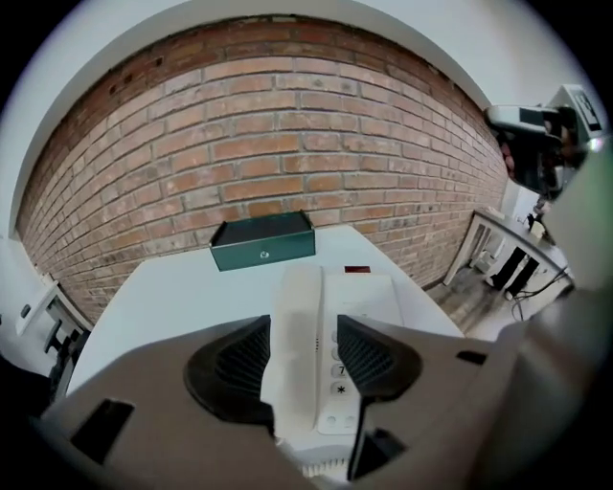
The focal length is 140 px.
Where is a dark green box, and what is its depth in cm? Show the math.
Location: (263, 241)
Endpoints: (210, 249), (315, 231)
Size in the image = √((315 - 210)² + (249 - 231)²) = 107 px
Actual size ≈ 25.1 cm
Distance = focal length × actual size / size in the image = 140 × 25.1 / 107 = 32.8 cm
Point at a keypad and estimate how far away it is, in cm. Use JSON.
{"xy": [340, 373], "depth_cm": 12.3}
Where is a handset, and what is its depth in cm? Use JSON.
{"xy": [296, 335], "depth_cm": 15.2}
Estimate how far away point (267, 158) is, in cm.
35.6
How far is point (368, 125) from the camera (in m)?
0.359
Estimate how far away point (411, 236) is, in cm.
64.8
